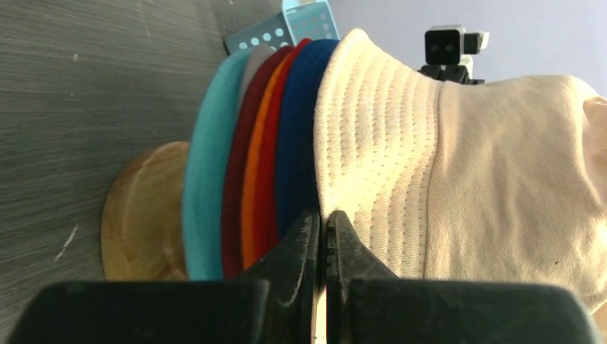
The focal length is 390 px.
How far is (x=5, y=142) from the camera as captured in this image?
21.5cm

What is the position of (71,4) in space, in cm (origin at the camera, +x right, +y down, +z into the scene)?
(-15.8, -11.4, 27.0)

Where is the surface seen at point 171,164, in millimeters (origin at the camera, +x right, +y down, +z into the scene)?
(-98, -5, 294)

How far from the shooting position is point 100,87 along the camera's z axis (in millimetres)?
278

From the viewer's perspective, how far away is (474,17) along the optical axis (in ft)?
2.485

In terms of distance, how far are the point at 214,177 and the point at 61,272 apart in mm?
123

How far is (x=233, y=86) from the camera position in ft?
0.652

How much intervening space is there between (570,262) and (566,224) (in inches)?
0.58

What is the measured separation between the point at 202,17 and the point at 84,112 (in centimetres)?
20.2

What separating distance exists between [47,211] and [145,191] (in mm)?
57

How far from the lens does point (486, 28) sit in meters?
0.753

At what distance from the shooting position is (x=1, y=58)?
22.2 centimetres

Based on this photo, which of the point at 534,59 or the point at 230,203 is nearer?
the point at 230,203

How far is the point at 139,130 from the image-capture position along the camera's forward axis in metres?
0.304

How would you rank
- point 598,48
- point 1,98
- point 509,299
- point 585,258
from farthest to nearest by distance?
point 598,48 > point 1,98 > point 585,258 > point 509,299

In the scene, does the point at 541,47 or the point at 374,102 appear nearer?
the point at 374,102

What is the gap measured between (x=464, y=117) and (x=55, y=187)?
23.0 cm

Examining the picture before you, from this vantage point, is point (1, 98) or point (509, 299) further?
point (1, 98)

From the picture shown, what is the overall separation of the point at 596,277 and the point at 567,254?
0.015 metres

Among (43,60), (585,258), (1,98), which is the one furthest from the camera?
(43,60)

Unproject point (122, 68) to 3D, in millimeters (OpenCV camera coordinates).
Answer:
(-137, -79, 301)

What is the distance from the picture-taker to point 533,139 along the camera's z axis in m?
0.163

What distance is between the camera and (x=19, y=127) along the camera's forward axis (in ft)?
0.732
